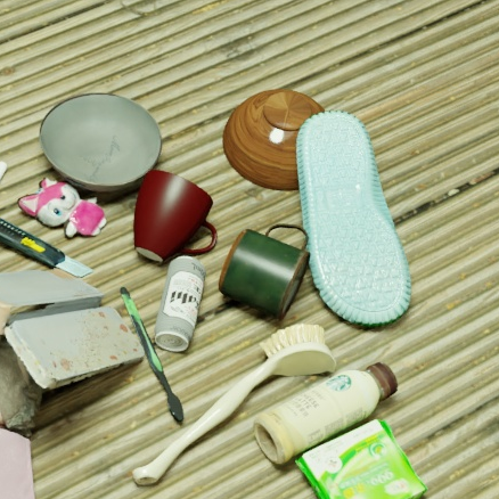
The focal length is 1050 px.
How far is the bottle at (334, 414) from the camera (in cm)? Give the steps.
Edge pixels: (259, 446), (394, 374)
True size ~ 16.5 cm
Apparent size = sqrt((394 - 259)**2 + (446 - 374)**2) = 153 px
Depth = focal length * true size / apparent size = 1050 * 16.5 / 153 = 113.2 cm
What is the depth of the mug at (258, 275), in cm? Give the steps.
Edge pixels: (226, 258), (298, 288)
True size ~ 9.0 cm
Apparent size = sqrt((298 - 226)**2 + (288 - 258)**2) = 78 px
Depth = focal length * true size / apparent size = 1050 * 9.0 / 78 = 121.2 cm
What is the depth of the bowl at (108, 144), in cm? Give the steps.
Edge pixels: (40, 141), (161, 141)
True size ~ 14.9 cm
Apparent size = 161 - 40 = 121 px
Depth = focal length * true size / apparent size = 1050 * 14.9 / 121 = 129.3 cm
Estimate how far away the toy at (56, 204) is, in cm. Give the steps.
Edge pixels: (25, 195), (97, 234)
True size ~ 9.8 cm
Apparent size = sqrt((97 - 25)**2 + (234 - 195)**2) = 82 px
Depth = focal length * true size / apparent size = 1050 * 9.8 / 82 = 125.5 cm
